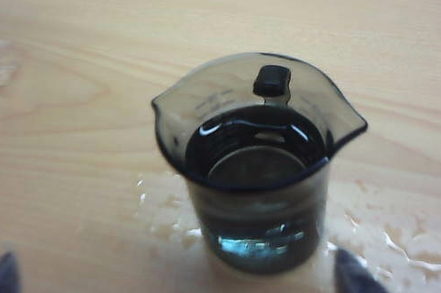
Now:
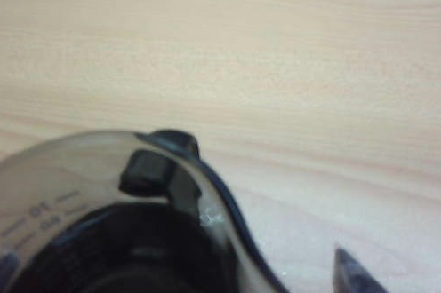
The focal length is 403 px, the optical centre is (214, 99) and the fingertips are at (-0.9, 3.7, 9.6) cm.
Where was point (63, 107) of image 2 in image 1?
[196, 58]
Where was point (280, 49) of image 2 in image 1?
[362, 27]
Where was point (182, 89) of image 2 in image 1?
[285, 51]
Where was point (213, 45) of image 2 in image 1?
[309, 22]
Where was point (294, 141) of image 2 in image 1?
[371, 91]
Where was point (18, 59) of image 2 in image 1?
[160, 24]
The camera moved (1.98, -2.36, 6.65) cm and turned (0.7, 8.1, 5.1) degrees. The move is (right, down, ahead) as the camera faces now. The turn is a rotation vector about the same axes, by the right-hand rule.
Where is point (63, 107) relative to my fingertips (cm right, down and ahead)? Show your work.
In image 1: (196, 58)
Lens distortion: small
Corrected for the turn = (196, 58) rotated by (-0.7, -8.1, -5.1) degrees = (135, 67)
Parallax in x = 135 - 63 = 72 px
Pixels from centre = 135 - 214 = -79 px
Depth = (focal length * move right - pixels from centre * move ahead) / parallax = (403 * 1.98 - (-79) * 6.65) / 72 = (797.94 - (-525.35)) / 72 = 1323.29 / 72 = 18.4 cm
Right of the camera = (x - centre x) * depth / focal length = (63 - 214) * 18.4 / 403 = -6.9 cm
Down from the camera = (y - centre y) * depth / focal length = (107 - 99) * 18.4 / 403 = 0.4 cm
Offset = (right, down, depth) - fingertips = (-6.9, 0.4, 18.4) - (-0.9, 3.7, 9.6) = (-6.0, -3.3, 8.8) cm
Is that point where the fingertips would close? no
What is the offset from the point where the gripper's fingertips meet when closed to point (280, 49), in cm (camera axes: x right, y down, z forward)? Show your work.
In image 1: (362, 27)
Lens distortion: small
Corrected for the turn = (362, 27) rotated by (-0.7, -8.1, -5.1) degrees = (294, 25)
Parallax in y = 25 - 49 = -24 px
Pixels from centre = 25 - 99 = -74 px
Depth = (focal length * move down - pixels from centre * move ahead) / parallax = (403 * (-2.36) - (-74) * 6.65) / (-24) = (-951.08 - (-492.1)) / (-24) = -458.98 / (-24) = 19.1 cm
Right of the camera = (x - centre x) * depth / focal length = (280 - 214) * 19.1 / 403 = 3.1 cm
Down from the camera = (y - centre y) * depth / focal length = (49 - 99) * 19.1 / 403 = -2.4 cm
Offset = (right, down, depth) - fingertips = (3.1, -2.4, 19.1) - (-0.9, 3.7, 9.6) = (4.0, -6.1, 9.5) cm
Is that point where the fingertips would close? no
